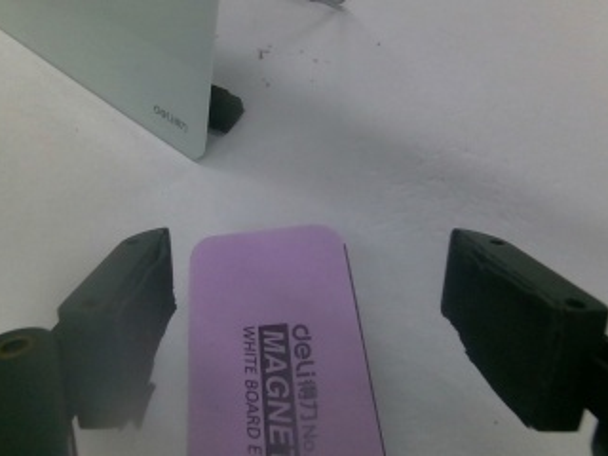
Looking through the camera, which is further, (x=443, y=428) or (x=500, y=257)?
(x=443, y=428)

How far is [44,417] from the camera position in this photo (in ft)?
0.159

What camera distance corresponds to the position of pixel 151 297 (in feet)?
0.270

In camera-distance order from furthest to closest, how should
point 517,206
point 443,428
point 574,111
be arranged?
1. point 574,111
2. point 517,206
3. point 443,428

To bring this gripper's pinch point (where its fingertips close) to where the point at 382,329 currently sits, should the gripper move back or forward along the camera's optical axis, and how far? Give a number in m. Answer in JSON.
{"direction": "forward", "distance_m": 0.035}

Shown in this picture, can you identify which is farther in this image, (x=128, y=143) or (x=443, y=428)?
(x=128, y=143)

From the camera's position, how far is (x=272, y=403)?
0.109 meters

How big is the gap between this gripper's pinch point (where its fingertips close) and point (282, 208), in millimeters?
62

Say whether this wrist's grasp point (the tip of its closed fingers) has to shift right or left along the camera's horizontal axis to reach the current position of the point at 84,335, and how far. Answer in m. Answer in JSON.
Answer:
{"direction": "left", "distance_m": 0.035}

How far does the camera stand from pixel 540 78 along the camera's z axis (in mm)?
211

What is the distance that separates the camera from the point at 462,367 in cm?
14.2

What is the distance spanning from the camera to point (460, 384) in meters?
0.139

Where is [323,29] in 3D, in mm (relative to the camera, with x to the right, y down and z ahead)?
(11, -111, 232)

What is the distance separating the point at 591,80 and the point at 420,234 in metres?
0.126

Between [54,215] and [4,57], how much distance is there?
125 millimetres

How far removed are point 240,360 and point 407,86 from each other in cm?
15.8

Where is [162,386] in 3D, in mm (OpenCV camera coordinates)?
(-48, 54, 137)

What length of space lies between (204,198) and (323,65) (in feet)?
0.325

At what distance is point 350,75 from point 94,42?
126 millimetres

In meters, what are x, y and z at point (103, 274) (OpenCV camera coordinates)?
(-0.038, 0.009, 0.076)

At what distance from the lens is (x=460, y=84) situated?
209 mm

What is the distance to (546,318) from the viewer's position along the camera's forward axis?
71mm

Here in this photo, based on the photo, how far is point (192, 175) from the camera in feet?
0.593

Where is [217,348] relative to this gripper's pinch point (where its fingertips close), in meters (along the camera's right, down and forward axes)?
(-0.024, 0.028, 0.003)

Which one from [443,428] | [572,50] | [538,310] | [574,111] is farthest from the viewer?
[572,50]

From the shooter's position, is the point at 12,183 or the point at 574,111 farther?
the point at 574,111

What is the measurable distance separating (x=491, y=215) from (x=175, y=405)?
139 millimetres
